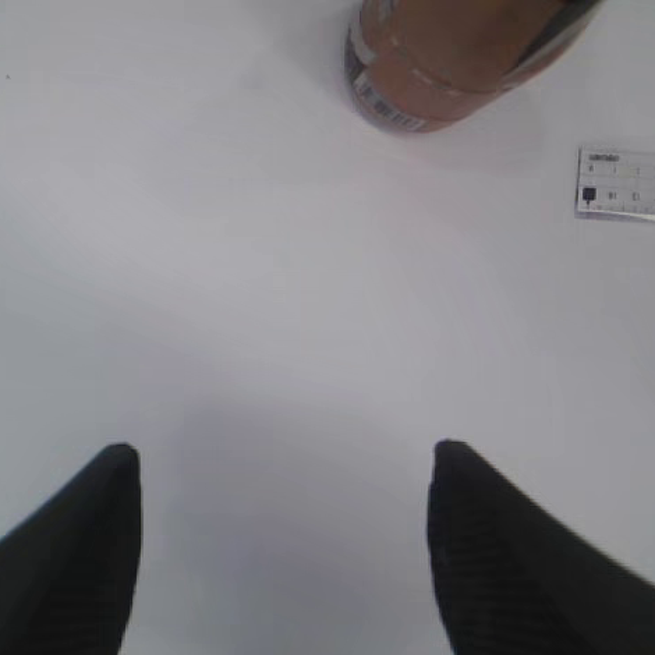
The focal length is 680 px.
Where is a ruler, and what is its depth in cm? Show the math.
Location: (622, 184)
Endpoints: (646, 220), (651, 153)
Size in the image = √((651 - 646)² + (220 - 153)²) = 67 px
True size ≈ 2.8 cm
Depth = focal length × true size / size in the image = 680 × 2.8 / 67 = 28.4 cm
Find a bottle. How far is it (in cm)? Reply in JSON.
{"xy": [427, 62], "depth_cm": 20.5}
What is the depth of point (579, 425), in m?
0.289
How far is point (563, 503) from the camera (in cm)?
28.9
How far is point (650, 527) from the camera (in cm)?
29.6
